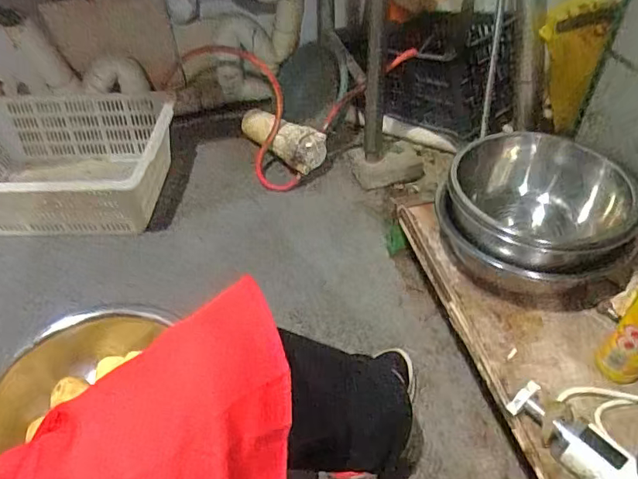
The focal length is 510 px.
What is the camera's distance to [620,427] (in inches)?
28.98

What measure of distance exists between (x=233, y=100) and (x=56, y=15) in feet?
1.693

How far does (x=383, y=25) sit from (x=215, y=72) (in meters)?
0.530

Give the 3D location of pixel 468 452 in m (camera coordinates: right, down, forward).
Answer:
(0.236, 0.336, 0.817)

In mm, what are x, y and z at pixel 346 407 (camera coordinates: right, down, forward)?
(31, 193, 589)

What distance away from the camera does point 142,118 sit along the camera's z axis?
134.4cm

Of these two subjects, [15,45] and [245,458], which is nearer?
[245,458]

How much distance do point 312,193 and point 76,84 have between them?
0.722 m

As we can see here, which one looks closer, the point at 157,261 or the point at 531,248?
the point at 531,248

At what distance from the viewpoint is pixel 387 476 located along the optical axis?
764 mm

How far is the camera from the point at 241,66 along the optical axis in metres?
1.461

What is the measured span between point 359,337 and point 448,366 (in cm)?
17.0

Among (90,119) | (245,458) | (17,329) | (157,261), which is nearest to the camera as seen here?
(245,458)

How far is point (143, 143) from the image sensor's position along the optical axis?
4.474ft

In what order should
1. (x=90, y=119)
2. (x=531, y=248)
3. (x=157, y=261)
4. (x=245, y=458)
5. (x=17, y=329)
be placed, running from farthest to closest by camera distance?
(x=90, y=119), (x=157, y=261), (x=17, y=329), (x=531, y=248), (x=245, y=458)

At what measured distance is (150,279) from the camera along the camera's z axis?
1106mm

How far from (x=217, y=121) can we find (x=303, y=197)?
469 mm

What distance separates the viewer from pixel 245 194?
1289 millimetres

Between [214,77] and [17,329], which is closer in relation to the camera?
[17,329]

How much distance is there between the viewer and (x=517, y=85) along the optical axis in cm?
120.6

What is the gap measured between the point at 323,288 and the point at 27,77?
0.967 m

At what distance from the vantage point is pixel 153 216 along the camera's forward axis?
1227mm

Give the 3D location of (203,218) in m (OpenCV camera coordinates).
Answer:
(-0.279, -0.049, 1.210)
